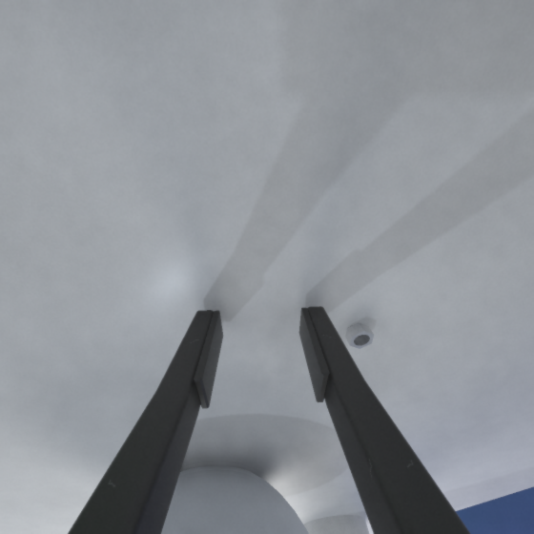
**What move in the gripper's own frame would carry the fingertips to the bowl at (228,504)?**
Left 2.2 cm, down 12.6 cm, back 1.8 cm.

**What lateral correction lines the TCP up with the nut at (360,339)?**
Right 4.5 cm.

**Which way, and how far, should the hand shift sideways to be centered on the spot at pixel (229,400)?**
Left 1.9 cm.

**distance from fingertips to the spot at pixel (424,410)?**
Approximately 13.8 cm.

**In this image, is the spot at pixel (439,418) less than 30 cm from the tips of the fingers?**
Yes.

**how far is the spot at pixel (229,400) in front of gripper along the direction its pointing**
Approximately 0.6 cm.

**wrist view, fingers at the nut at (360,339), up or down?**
Down.

